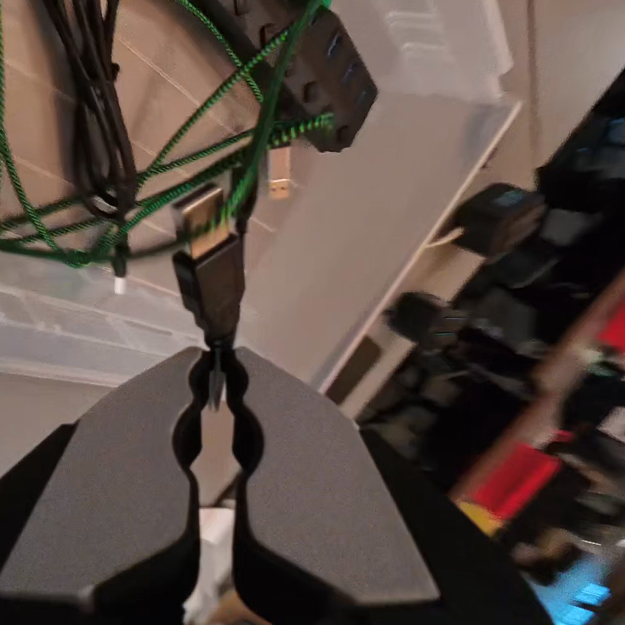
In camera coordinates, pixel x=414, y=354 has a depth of 214.8 cm.
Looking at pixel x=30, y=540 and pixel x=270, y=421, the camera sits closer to pixel x=30, y=540.
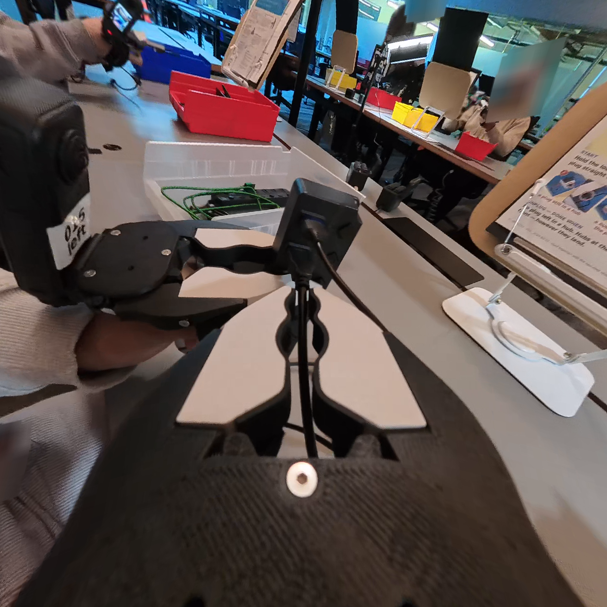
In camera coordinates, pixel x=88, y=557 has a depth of 4.1 cm.
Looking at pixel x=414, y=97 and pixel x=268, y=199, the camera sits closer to pixel x=268, y=199.
